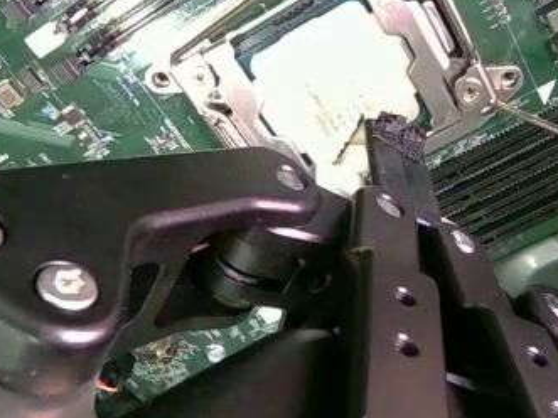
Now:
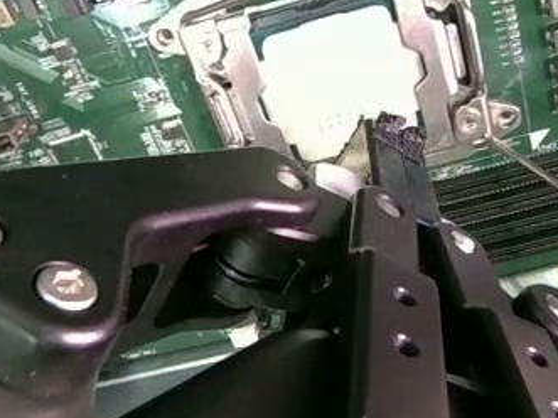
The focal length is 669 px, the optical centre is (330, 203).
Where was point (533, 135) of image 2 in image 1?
[541, 90]
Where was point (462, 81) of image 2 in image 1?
[453, 54]
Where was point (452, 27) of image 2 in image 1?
[429, 4]
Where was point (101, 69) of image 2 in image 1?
[111, 124]
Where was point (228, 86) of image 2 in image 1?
[229, 112]
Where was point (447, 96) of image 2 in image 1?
[442, 72]
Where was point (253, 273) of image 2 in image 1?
moved
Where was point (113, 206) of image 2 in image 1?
on the gripper
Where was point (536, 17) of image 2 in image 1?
out of view
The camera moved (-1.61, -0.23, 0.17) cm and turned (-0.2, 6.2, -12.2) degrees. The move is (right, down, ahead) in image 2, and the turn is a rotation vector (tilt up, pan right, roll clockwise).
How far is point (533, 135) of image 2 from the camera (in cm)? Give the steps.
Match in image 1: (541, 90)
Lens distortion: small
With the camera's turn undone = (541, 90) rotated by (0.2, -6.2, 12.2) degrees = (483, 129)
Shift in x = 483 - 533 = -50 px
Pixels from centre = 483 - 330 = 153 px
Depth = (focal length × move right - pixels from centre × move ahead) / shift = (669 × (-1.61) - 153 × 0.17) / (-50) = (-1077.09 - 26.01) / (-50) = -1103.1 / (-50) = 22.1 cm
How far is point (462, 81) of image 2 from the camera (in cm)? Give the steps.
Match in image 1: (453, 54)
Lens distortion: small
With the camera's turn undone = (453, 54) rotated by (0.2, -6.2, 12.2) degrees = (408, 75)
Shift in x = 408 - 462 = -54 px
Pixels from centre = 408 - 330 = 78 px
Depth = (focal length × move right - pixels from centre × move ahead) / shift = (669 × (-1.61) - 78 × 0.17) / (-54) = (-1077.09 - 13.26) / (-54) = -1090.35 / (-54) = 20.2 cm
